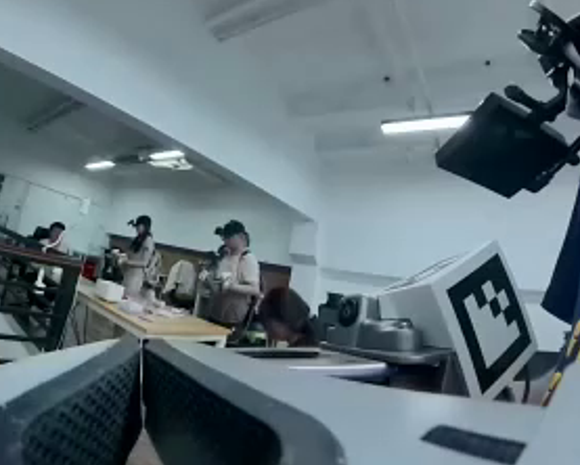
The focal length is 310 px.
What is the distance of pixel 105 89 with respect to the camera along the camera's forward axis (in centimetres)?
175.2

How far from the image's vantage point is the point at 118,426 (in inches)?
3.35

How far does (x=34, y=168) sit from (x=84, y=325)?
397.7 cm

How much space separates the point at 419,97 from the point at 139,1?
3.17 metres

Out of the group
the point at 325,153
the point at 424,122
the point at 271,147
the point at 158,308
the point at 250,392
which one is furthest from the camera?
the point at 325,153

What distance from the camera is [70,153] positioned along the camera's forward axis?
5.03 m

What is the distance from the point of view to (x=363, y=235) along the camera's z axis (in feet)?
14.85

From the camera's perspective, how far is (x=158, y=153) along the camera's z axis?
16.043 ft

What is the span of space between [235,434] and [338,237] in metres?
4.64

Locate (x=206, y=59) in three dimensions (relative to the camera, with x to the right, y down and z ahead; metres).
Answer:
(-0.681, -1.641, 2.696)

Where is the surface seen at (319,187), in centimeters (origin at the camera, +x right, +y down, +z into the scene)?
(44.1, -65.1, 492.5)

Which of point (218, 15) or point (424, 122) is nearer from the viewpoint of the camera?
point (218, 15)

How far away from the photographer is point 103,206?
5646 millimetres

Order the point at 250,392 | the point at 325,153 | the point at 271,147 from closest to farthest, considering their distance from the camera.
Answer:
the point at 250,392, the point at 271,147, the point at 325,153

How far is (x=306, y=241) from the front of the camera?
4791 mm

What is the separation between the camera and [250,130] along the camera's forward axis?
3363mm

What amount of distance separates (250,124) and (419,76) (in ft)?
6.06

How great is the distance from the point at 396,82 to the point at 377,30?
889 mm

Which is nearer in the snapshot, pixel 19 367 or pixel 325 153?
pixel 19 367

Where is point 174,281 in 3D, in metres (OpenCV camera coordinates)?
(-1.749, 0.825, 4.842)

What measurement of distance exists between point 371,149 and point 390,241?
1251mm

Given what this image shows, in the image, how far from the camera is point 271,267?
5.00 m

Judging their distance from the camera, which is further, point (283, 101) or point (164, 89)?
point (283, 101)
